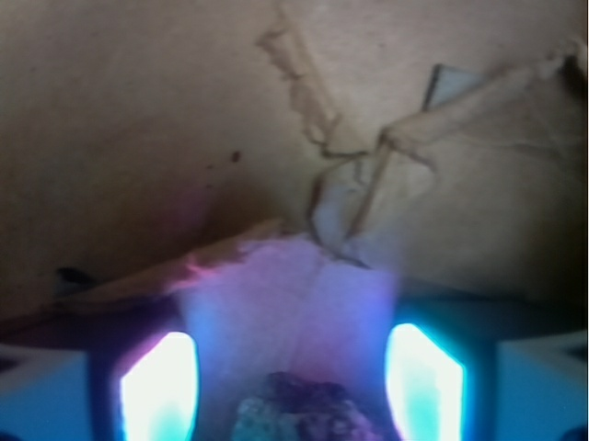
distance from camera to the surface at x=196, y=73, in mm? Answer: Roughly 50 mm.
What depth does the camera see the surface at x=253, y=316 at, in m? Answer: Roughly 0.063 m.
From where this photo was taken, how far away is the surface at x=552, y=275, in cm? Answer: Roughly 6.1 cm.
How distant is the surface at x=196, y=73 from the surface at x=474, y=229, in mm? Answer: Roughly 59 mm.
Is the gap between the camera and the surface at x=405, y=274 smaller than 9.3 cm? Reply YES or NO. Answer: YES.
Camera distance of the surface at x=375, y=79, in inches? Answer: Roughly 2.1 in.
